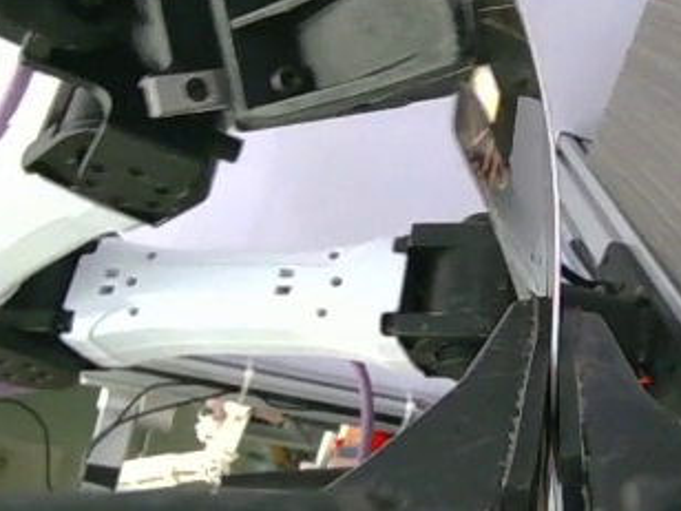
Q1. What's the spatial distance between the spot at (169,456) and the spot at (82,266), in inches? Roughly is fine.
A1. Approx. 37 inches

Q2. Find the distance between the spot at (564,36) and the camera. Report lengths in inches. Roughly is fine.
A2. Approx. 30 inches

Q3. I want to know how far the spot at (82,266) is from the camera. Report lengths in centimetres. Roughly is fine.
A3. Approx. 58 centimetres

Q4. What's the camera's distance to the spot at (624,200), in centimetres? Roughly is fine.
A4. Approx. 65 centimetres

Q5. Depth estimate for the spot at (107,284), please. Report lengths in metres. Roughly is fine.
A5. Approx. 0.57 metres

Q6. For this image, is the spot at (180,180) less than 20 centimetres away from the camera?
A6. No

